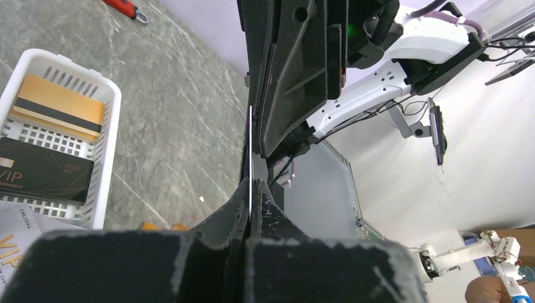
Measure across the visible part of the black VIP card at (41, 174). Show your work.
True size: about 5.7 cm
Edges: (36, 199), (47, 148)
Apparent size = sqrt((47 - 36)^2 + (199 - 148)^2) = 52 px
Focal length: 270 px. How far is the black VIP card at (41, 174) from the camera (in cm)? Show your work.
Distance from the camera = focal length * true size / apparent size = 270 * 5.7 / 52 = 29.6 cm
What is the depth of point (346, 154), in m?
1.33
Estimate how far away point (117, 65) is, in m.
0.44
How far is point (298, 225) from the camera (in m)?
0.63
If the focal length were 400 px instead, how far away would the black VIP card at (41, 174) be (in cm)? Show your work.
Distance from the camera = focal length * true size / apparent size = 400 * 5.7 / 52 = 43.8 cm
